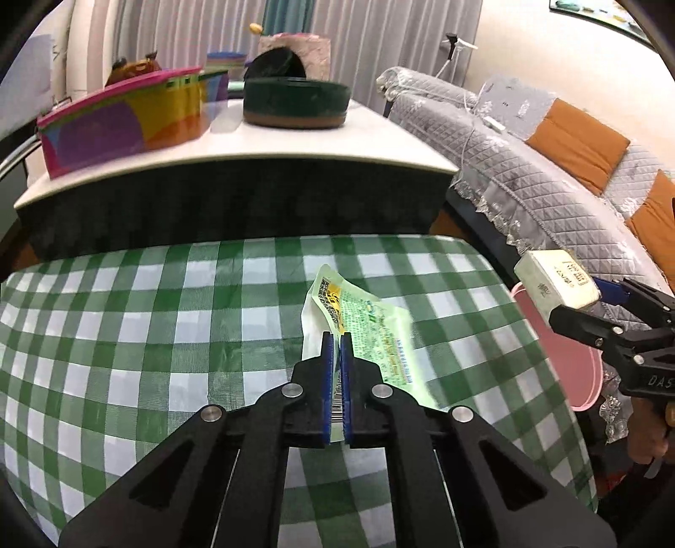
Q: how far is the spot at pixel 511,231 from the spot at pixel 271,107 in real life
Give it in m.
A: 0.767 m
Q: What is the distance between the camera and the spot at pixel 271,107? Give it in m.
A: 0.244 m
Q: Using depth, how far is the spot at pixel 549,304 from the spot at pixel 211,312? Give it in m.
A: 0.250 m
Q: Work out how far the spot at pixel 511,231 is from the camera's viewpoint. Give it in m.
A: 0.685 m
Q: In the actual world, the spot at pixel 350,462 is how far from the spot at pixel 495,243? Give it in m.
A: 0.861 m
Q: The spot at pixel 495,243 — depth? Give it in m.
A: 0.771 m
